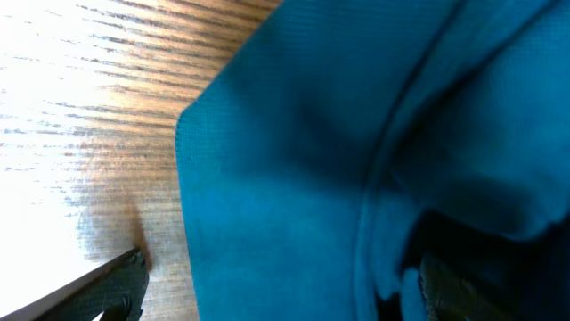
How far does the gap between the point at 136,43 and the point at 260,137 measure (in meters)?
0.042

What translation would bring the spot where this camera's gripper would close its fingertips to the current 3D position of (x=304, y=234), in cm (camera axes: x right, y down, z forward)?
(0.8, -0.6, 1.6)

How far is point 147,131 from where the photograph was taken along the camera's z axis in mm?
83

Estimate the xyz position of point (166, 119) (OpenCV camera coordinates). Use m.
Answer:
(-0.034, -0.012, 0.083)

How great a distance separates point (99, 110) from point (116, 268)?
0.043 meters

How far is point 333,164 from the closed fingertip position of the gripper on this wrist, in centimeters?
3.8

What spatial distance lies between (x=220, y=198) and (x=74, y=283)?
44 millimetres

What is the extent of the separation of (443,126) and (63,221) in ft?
0.417

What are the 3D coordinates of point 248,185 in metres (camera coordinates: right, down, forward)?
(-0.012, 0.008, 0.096)

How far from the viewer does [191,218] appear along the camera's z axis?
0.319 ft

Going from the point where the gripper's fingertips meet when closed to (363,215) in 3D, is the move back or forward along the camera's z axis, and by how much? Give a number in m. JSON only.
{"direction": "forward", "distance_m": 0.018}

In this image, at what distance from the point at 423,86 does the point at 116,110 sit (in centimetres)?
9.4

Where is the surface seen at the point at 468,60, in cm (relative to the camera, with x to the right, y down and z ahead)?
(5.8, -3.2, 9.2)

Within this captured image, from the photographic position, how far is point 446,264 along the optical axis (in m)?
0.081

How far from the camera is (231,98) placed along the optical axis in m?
0.084

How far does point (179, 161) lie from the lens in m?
0.088

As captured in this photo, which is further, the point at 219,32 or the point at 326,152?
the point at 326,152

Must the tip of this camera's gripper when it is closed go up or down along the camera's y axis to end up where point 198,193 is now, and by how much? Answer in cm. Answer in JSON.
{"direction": "up", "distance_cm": 2.3}

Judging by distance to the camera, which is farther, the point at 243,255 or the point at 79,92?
the point at 243,255

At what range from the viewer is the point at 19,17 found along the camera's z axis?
0.065m

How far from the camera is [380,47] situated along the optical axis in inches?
3.42

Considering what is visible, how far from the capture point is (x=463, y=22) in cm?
8.6

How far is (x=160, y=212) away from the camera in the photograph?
0.094m

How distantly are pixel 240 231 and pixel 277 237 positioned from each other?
0.014m
